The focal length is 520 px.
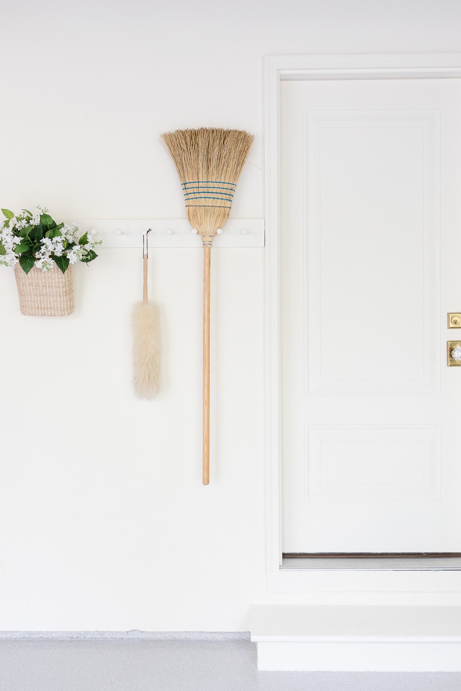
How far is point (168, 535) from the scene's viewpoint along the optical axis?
2064 millimetres

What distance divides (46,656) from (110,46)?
2304 millimetres

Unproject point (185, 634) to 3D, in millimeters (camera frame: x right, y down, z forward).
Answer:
(-177, 1133, 2063)

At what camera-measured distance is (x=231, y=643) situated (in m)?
2.04

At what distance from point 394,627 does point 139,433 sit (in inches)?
46.5

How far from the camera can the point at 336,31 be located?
1936 mm

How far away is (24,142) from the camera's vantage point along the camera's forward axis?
200 centimetres

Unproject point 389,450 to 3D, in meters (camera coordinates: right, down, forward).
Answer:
(0.64, 0.42, 2.10)

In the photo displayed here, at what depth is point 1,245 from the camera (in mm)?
1851

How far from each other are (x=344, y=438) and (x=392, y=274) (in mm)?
686

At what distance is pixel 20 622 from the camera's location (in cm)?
208

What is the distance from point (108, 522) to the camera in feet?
6.79

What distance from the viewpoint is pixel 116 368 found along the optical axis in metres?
2.05

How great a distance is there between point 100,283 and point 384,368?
1171mm

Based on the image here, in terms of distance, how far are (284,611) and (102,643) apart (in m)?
0.72

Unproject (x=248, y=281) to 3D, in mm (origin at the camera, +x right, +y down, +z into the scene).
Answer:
(69, -250, 2016)

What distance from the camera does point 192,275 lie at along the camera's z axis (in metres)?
2.02

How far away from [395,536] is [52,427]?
56.6 inches
